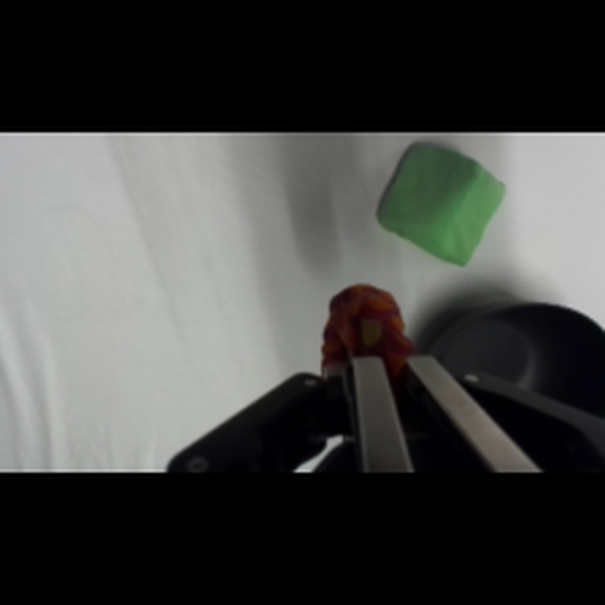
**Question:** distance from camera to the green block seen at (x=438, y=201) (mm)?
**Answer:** 276mm from the camera.

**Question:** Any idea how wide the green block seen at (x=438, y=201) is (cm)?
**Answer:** Probably around 9.3cm.

